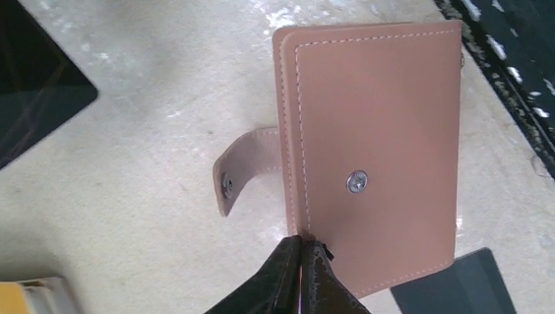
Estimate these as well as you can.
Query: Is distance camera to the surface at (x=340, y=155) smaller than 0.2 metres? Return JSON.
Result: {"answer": true}
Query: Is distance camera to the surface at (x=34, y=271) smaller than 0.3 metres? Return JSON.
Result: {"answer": true}
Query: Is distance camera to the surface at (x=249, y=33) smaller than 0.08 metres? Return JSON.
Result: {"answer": false}
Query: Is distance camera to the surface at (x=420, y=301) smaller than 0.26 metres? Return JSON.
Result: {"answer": true}
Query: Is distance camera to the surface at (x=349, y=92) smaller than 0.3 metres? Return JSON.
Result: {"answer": true}
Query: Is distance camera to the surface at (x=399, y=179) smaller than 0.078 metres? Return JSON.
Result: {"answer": false}
